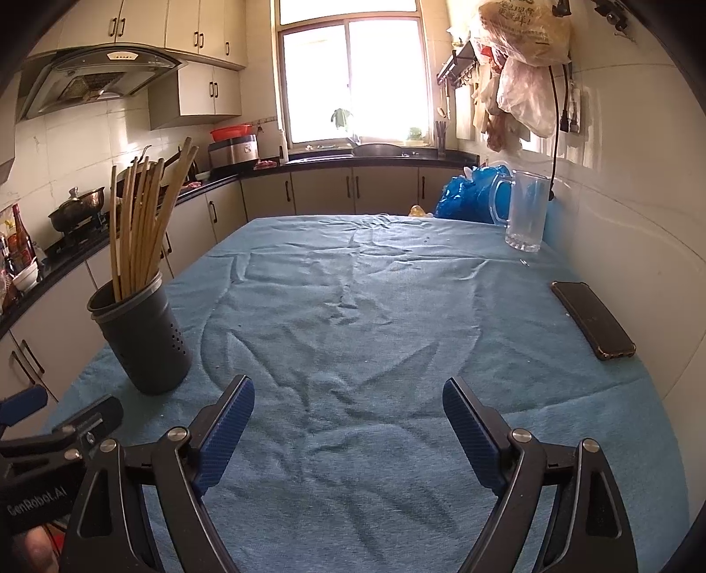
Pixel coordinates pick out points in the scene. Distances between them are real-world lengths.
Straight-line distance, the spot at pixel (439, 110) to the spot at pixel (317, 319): 1.88 m.
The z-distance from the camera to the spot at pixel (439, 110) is 1.43 m.
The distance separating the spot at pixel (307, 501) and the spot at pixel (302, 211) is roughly 1.62 m.
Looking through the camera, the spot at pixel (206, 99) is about 1.26 m away.
